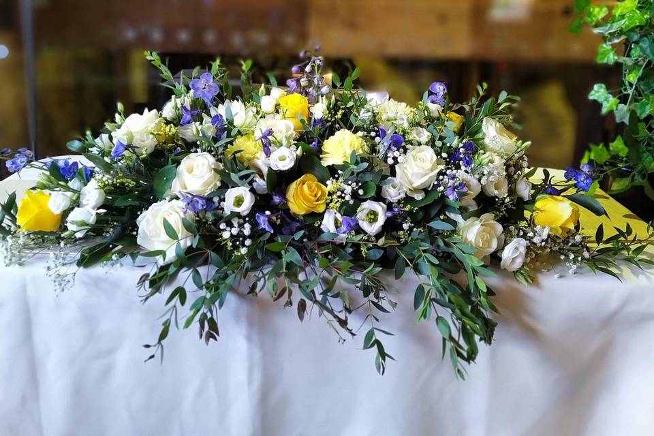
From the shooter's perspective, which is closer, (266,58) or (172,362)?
(172,362)

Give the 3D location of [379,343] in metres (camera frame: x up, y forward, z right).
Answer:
(-0.16, 0.71, 0.07)

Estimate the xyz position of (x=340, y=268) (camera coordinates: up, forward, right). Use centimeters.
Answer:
(-7, 73, 2)

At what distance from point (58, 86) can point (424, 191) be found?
2.68m

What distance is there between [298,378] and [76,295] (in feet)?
1.11

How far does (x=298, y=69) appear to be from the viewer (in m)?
0.87

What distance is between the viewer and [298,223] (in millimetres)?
787

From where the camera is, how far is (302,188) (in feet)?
2.50

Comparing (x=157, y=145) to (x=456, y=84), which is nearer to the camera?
(x=157, y=145)

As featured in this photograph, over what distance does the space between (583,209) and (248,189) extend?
73cm

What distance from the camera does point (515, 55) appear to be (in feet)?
9.52

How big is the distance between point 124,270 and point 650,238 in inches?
34.9

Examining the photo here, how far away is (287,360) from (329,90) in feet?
1.38

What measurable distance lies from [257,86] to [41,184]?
1.30 feet

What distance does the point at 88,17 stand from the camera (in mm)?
2701

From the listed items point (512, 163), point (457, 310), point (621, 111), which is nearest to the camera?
point (457, 310)

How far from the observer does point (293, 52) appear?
2830 millimetres

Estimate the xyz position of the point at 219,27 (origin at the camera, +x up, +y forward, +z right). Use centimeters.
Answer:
(95, 277, -54)

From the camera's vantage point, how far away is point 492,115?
89 centimetres

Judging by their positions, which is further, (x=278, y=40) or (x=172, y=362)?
(x=278, y=40)

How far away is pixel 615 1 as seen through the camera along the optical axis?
260cm

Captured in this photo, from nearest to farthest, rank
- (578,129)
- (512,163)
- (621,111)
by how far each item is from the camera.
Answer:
(512,163) < (621,111) < (578,129)

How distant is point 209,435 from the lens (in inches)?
32.7
